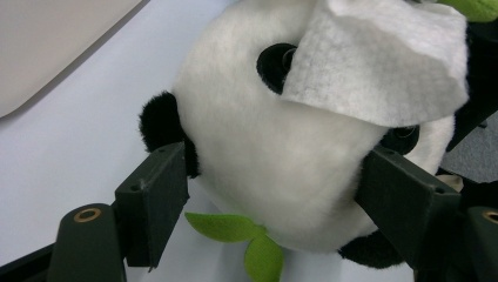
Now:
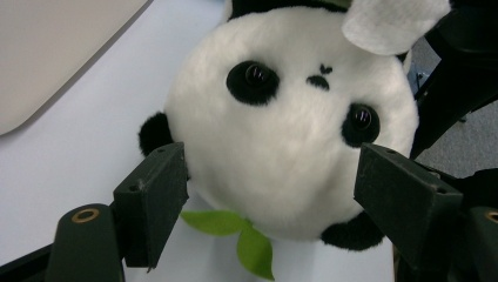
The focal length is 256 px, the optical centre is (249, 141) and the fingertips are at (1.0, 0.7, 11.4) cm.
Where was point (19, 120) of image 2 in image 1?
[18, 102]
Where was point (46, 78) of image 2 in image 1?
[47, 59]
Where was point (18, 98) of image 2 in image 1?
[16, 77]
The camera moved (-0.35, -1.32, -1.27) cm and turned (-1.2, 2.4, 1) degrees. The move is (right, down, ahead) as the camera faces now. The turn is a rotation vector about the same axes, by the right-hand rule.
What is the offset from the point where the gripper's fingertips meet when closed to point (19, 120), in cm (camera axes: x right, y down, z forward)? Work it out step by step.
Same point in image 1: (18, 102)
Lens distortion: small
With the camera's turn undone = (18, 102) rotated by (1.2, -2.4, -1) degrees = (-4, 99)
Shift in x = -4 − 19 = -23 px
Pixels from centre = -4 − 249 = -253 px
Depth = (focal length × move right − pixels from centre × move ahead) / shift = (256 × (-0.35) − (-253) × (-1.27)) / (-23) = (-89.6 − 321.31) / (-23) = -410.91 / (-23) = 17.9 cm
Right of the camera ≈ -16.3 cm
Down from the camera ≈ -1.5 cm
From the fingertips = (right, down, depth) − fingertips = (-16.3, -1.5, 17.9) − (1.0, 0.7, 11.4) = (-17.3, -2.2, 6.5) cm
Between the fingers? no
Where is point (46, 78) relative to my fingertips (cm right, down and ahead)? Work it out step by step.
Same point in image 1: (47, 59)
Lens distortion: small
With the camera's turn undone = (47, 59) rotated by (1.2, -2.4, -1) degrees = (26, 54)
Shift in y = 54 − 78 = -24 px
Pixels from centre = 54 − 141 = -87 px
Depth = (focal length × move down − pixels from centre × move ahead) / shift = (256 × (-1.32) − (-87) × (-1.27)) / (-24) = (-337.92 − 110.49) / (-24) = -448.41 / (-24) = 18.7 cm
Right of the camera ≈ -15.0 cm
Down from the camera ≈ -4.7 cm
From the fingertips = (right, down, depth) − fingertips = (-15.0, -4.7, 18.7) − (1.0, 0.7, 11.4) = (-16.0, -5.4, 7.3) cm
Between the fingers? no
